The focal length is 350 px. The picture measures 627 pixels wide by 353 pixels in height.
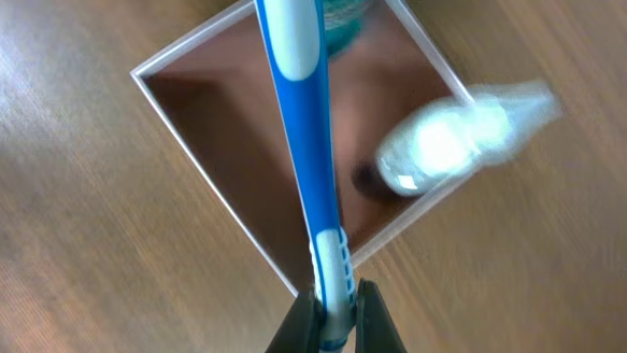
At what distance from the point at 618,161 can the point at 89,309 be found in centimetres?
55.3

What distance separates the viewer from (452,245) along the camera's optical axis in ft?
1.13

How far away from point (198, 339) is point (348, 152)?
219mm

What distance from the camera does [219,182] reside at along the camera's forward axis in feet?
1.06

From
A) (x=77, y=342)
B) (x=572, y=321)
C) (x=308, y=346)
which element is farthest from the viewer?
(x=572, y=321)

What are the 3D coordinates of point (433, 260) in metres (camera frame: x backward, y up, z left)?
(-0.340, -0.083, -0.119)

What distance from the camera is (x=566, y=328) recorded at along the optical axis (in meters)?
0.35

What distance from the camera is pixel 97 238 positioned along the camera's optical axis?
311 mm

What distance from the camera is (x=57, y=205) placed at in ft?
1.02

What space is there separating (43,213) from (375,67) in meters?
0.33

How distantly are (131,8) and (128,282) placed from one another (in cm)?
25.4

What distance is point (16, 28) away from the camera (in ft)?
1.05

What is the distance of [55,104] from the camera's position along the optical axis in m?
0.32

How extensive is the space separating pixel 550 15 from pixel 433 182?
0.973 feet

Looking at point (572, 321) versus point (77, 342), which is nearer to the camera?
point (77, 342)

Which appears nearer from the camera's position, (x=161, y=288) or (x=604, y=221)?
(x=161, y=288)

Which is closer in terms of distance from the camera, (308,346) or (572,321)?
(308,346)

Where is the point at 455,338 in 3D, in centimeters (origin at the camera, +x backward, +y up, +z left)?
(-33.4, -15.8, -13.9)

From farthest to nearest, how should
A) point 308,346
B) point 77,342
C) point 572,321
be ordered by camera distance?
point 572,321, point 77,342, point 308,346

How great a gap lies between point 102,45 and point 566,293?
51.9cm

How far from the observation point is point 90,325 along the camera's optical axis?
0.997 feet

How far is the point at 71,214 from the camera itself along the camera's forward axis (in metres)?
0.31

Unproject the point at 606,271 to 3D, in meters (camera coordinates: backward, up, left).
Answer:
(-0.360, -0.101, -0.312)
